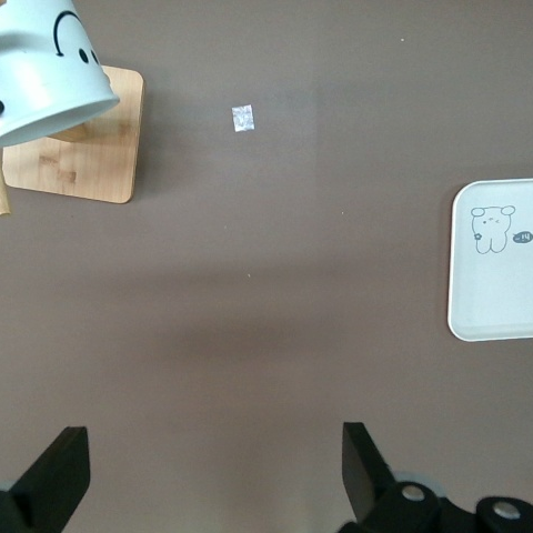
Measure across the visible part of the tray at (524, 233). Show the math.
Physical size ≈ 22.0 cm
Opposite edges: (522, 179), (522, 337)
Size in the image = 337 - 179 = 158 px
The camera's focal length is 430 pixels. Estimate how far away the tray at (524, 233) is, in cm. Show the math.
Distance = focal length · physical size / size in the image = 430 · 22.0 / 158 = 59.9 cm
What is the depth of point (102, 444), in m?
0.621
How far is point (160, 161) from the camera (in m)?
0.544
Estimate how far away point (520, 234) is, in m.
0.576
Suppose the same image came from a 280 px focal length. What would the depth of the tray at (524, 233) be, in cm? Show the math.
Distance = focal length · physical size / size in the image = 280 · 22.0 / 158 = 39.0 cm
